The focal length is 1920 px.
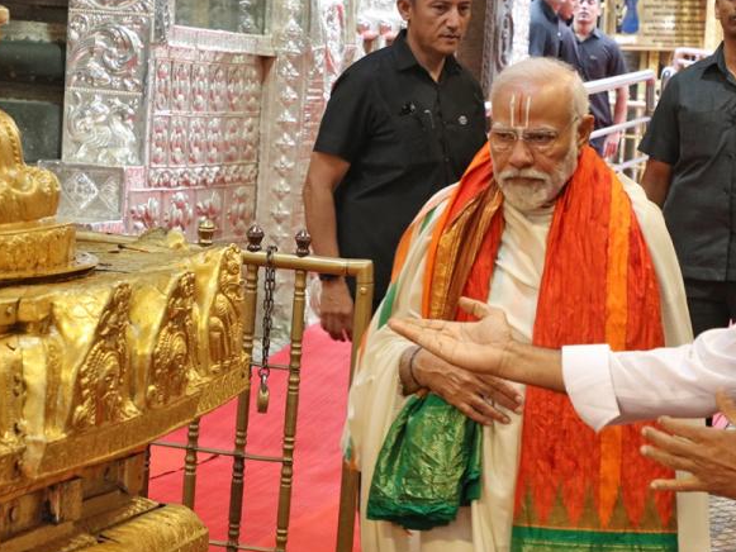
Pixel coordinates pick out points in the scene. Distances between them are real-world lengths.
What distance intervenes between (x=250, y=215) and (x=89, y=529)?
6858 mm

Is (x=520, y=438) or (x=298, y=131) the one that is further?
(x=298, y=131)

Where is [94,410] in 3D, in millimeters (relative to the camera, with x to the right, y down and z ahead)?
(-317, 156, 2211)

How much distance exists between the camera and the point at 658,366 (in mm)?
2808

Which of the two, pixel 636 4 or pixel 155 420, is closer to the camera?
pixel 155 420

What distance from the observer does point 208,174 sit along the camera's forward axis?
8.69 m

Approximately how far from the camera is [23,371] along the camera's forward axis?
2148 millimetres

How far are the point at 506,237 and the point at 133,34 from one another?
14.8 ft

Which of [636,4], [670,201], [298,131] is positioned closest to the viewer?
[670,201]

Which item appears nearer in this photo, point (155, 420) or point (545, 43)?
point (155, 420)

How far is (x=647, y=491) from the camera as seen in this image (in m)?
3.31

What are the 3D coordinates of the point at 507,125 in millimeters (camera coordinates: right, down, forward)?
(246, -266, 3412)

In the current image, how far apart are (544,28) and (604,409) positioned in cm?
986

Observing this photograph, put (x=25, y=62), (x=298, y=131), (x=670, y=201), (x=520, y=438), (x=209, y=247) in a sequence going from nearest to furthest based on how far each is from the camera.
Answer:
(x=209, y=247) < (x=520, y=438) < (x=670, y=201) < (x=25, y=62) < (x=298, y=131)

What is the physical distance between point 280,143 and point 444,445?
20.5 feet

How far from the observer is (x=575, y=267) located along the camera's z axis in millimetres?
3369

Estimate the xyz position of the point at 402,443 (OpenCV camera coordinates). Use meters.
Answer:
(0.06, 0.29, 3.36)

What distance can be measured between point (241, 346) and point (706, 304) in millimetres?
3020

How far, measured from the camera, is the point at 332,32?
31.7 feet

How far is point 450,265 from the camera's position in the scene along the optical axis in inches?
136

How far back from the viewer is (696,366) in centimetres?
279

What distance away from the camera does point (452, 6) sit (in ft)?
16.7

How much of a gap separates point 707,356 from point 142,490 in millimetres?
850
